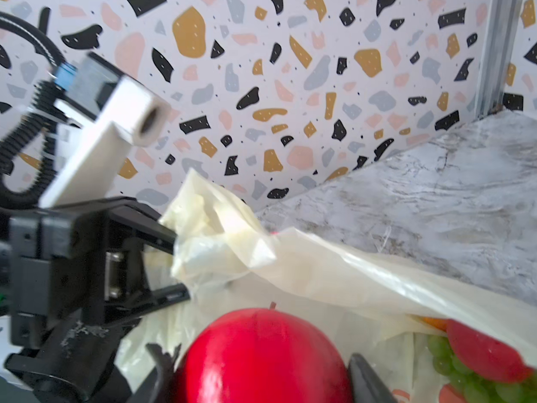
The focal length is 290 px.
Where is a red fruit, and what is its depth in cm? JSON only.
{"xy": [263, 401], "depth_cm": 6.7}
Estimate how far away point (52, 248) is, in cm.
13.7
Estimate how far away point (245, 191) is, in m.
0.62
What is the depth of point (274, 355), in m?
0.07
